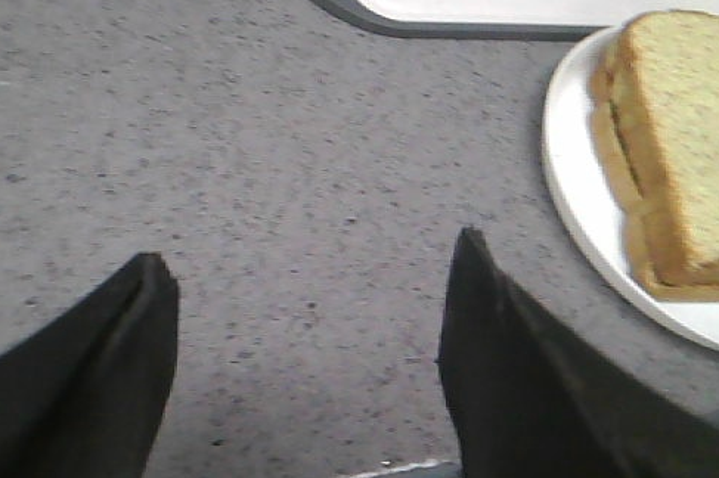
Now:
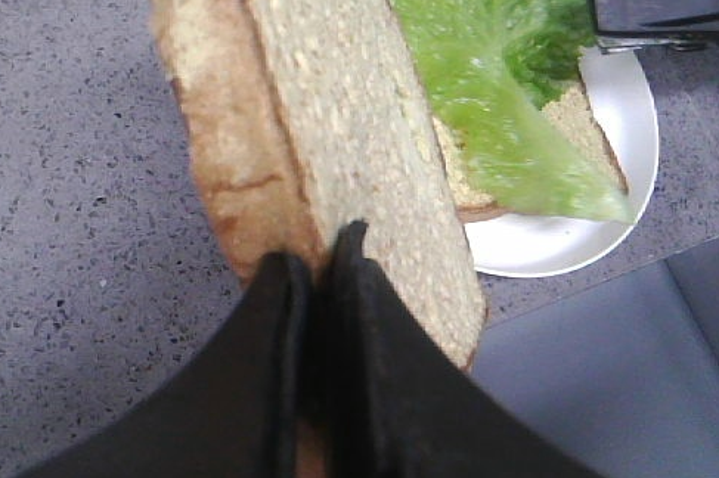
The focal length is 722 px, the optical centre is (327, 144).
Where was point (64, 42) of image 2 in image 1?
[331, 85]
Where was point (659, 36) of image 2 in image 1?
out of view
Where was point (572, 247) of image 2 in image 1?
out of view
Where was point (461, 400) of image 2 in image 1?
on the gripper
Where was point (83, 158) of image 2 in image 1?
[340, 183]
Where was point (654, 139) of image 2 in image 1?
out of view
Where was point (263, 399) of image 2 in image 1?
on the gripper
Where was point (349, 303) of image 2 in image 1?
on the gripper
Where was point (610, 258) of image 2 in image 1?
out of view
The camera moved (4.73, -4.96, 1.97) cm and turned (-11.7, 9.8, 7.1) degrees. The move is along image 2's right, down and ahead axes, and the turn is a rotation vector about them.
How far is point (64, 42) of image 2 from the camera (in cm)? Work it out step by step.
Match in image 1: (331, 85)
Lens distortion: small
Corrected for the turn = (331, 85) rotated by (11.7, -9.8, -7.1) degrees = (187, -62)
Shift in x = 187 - 64 = 123 px
Pixels from centre = 187 - 327 = -140 px
Depth = (focal length * move right - pixels from centre * move ahead) / shift = (722 * 4.73 - (-140) * 1.97) / 123 = (3415.06 - (-275.8)) / 123 = 3690.86 / 123 = 30.0 cm
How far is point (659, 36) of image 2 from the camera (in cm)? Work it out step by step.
Match in image 1: out of view, so can't triangulate
Depth: about 28.7 cm
